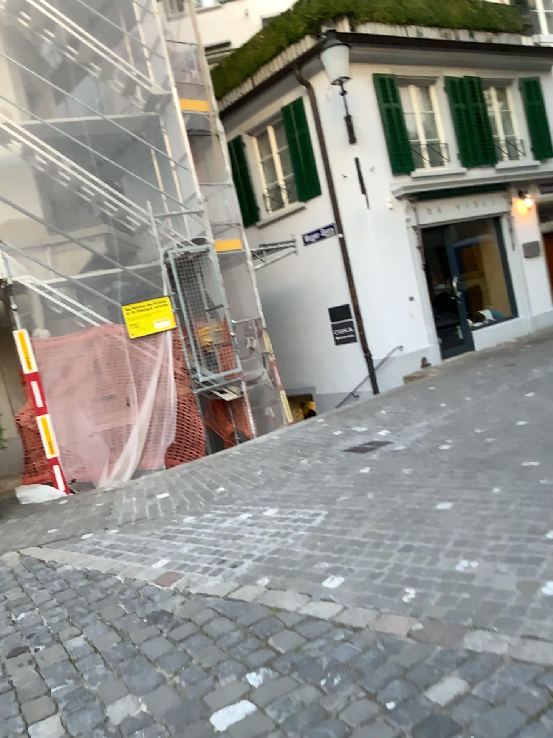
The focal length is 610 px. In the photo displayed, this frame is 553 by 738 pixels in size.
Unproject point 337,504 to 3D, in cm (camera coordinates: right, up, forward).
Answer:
(45, -103, 441)

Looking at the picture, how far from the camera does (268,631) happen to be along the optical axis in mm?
2840

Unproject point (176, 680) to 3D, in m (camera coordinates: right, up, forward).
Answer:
(-0.42, -1.35, 2.58)

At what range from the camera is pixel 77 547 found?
4824mm

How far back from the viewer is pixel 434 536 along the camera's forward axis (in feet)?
11.3

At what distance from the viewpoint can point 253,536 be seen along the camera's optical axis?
13.6 ft

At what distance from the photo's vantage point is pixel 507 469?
4328 mm

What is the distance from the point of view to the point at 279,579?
3373 mm

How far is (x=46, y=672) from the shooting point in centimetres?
288

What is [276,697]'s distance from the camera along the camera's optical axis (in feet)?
7.61

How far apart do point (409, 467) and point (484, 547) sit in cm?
175

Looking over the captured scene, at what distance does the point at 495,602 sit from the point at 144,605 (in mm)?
1902

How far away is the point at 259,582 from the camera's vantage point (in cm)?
339

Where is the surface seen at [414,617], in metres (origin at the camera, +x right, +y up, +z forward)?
(0.61, -1.11, 2.67)

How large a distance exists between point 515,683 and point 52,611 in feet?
8.79
